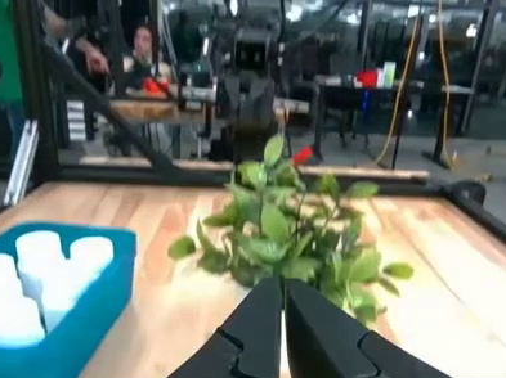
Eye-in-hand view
Q1. how far forward must the claw go to be level with the plant
A: 0.19 m B: 0.28 m C: 0.12 m
A1. A

Q2. Is the pointing axis of your fingers within 0.02 m of the plant?
A: Yes B: No
A2. B

